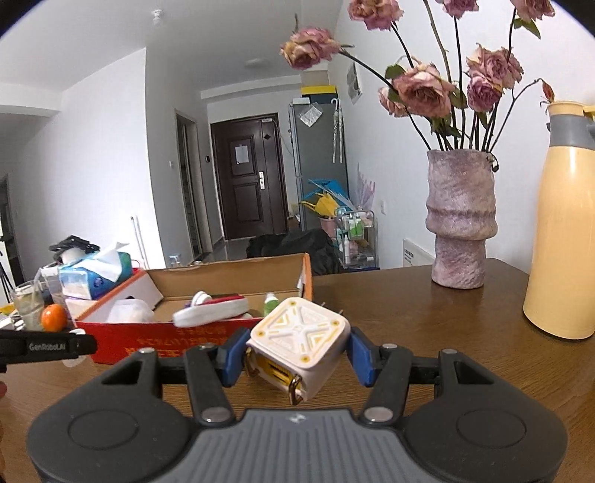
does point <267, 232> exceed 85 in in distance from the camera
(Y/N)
Y
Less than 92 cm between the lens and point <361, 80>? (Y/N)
N
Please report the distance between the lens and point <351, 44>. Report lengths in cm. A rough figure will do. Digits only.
164
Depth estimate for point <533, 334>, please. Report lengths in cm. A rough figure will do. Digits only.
27
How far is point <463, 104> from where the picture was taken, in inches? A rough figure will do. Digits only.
12
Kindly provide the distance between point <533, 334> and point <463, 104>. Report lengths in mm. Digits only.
350
